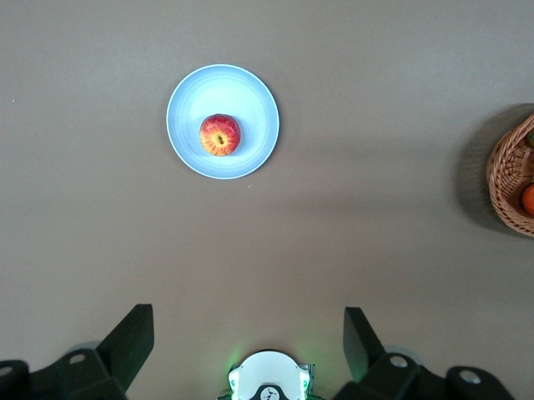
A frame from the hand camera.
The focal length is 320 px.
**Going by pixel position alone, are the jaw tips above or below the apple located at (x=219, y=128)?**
below

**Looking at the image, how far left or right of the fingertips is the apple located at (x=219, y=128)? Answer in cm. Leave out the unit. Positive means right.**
-7.3

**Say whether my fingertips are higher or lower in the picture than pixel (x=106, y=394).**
higher

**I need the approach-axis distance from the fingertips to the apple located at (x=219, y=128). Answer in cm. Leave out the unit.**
38.5

